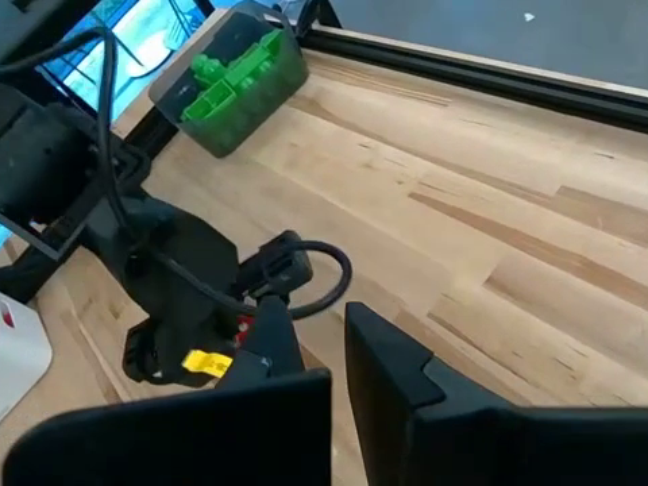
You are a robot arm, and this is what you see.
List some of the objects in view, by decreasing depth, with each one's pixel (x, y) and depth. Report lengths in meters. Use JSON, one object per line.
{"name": "clear plastic bin", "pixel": [246, 60], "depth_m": 0.565}
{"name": "green plastic object", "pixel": [235, 99], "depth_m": 0.553}

